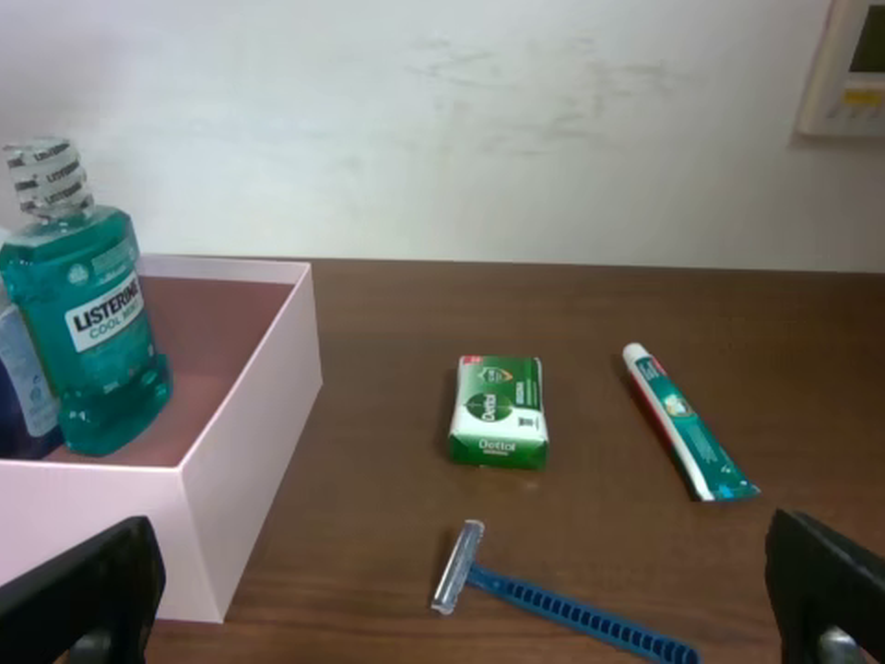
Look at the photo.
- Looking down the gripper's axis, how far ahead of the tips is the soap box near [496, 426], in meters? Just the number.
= 0.221
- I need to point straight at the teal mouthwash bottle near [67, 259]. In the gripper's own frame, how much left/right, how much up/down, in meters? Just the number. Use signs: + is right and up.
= -0.195, -0.021
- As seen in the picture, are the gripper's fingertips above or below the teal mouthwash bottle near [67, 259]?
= below
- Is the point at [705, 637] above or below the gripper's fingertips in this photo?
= below
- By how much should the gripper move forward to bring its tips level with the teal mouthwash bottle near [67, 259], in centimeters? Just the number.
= 21.6
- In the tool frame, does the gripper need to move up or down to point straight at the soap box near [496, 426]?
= down
